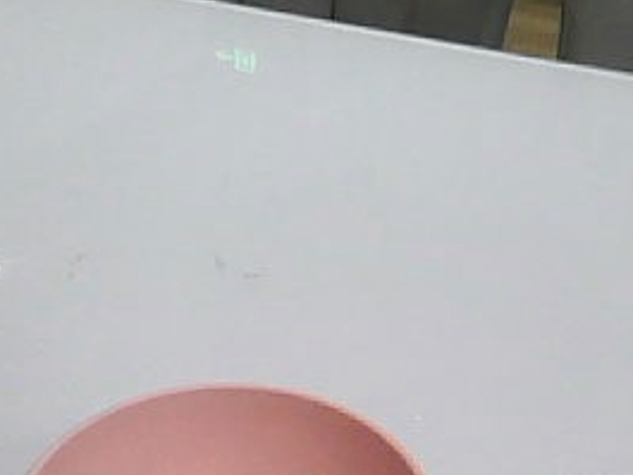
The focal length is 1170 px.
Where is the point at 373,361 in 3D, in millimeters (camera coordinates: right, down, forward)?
(27, 58, 545)

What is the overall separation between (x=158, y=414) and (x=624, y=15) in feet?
3.001

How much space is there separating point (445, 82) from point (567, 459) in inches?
16.38

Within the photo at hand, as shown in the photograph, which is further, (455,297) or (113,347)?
(455,297)

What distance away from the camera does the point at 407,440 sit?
1.624 ft

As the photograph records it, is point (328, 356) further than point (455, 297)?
No

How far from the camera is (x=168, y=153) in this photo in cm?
72.5

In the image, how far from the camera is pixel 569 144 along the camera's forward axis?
0.768 metres

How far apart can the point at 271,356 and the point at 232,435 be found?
0.117 m

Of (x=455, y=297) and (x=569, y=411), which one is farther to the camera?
(x=455, y=297)

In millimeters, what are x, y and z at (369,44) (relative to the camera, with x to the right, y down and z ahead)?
(41, -150, 912)

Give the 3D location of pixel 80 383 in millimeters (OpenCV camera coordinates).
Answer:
(-104, 64, 518)

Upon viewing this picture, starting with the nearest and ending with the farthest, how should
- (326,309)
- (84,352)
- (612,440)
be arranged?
(612,440) < (84,352) < (326,309)

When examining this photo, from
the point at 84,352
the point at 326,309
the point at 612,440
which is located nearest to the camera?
the point at 612,440

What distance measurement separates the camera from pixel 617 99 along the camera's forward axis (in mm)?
836

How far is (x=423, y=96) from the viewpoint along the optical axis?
2.702 ft

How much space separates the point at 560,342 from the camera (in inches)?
22.29

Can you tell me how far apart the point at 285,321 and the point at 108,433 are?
0.561 feet

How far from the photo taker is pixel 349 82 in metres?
0.843

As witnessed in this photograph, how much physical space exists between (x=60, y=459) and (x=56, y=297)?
192 mm

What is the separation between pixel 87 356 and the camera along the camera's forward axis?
0.536 m

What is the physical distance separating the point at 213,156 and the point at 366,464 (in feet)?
1.163

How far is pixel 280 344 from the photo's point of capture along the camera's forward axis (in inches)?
21.75
